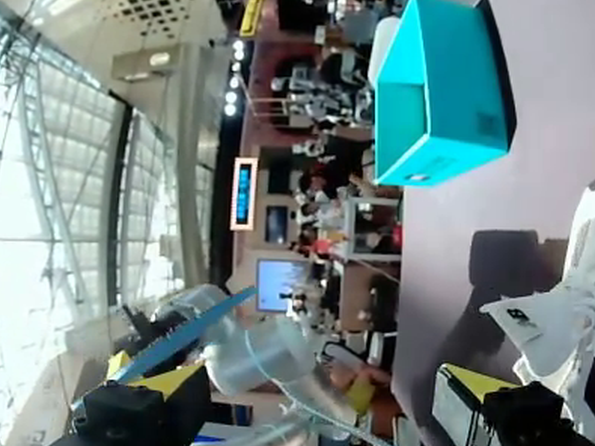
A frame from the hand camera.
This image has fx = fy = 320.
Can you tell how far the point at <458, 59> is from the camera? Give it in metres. About 0.41 m.
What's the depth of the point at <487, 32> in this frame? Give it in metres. About 0.42 m.
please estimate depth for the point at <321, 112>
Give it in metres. About 5.13 m.
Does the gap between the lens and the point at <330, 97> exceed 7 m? Nope.
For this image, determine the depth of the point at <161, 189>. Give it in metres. About 6.20 m.
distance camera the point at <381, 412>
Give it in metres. About 2.28 m.
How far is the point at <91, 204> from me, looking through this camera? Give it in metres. About 5.01 m.
